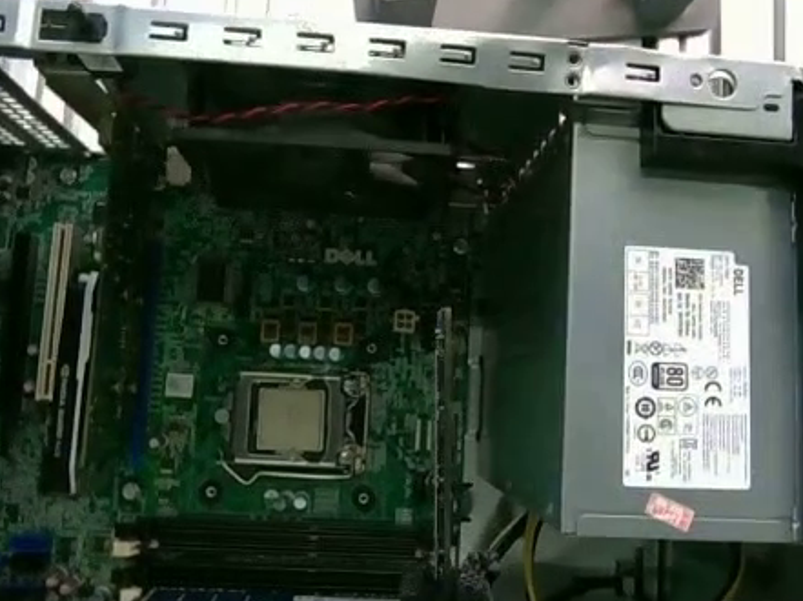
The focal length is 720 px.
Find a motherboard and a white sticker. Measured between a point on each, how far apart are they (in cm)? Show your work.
Motherboard: pixel (213, 399), depth ≈ 35.8 cm
White sticker: pixel (687, 295), depth ≈ 23.5 cm
Offset across the image ≈ 19.2 cm
Depth offset = 35.8 - 23.5 = 12.3 cm
Total distance = √(offset across the image² + depth offset²) = √(19.2² + 12.3²) = 22.8 cm
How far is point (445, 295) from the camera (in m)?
0.37
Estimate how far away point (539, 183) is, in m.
0.28
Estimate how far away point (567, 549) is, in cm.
37.2
